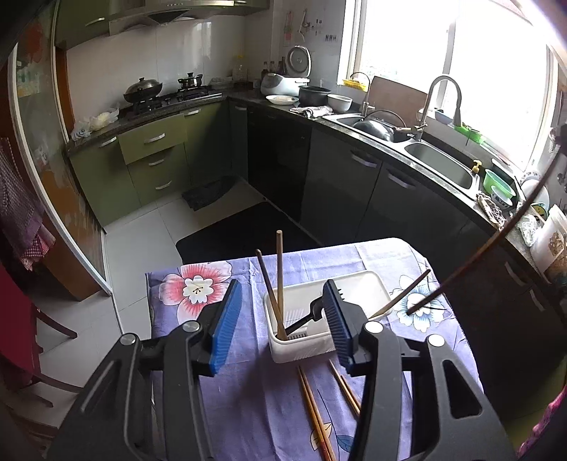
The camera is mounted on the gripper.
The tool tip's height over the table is 9.9 inches.
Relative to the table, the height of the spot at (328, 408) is 0.0 inches.
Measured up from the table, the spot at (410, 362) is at 11.5 inches.
